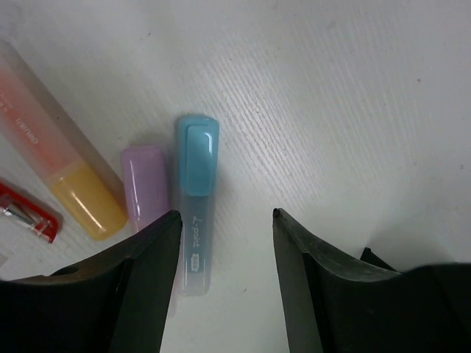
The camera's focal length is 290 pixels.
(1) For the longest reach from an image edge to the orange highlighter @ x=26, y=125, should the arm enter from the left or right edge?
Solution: Right
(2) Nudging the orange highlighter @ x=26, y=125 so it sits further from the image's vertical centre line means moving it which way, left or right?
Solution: Left
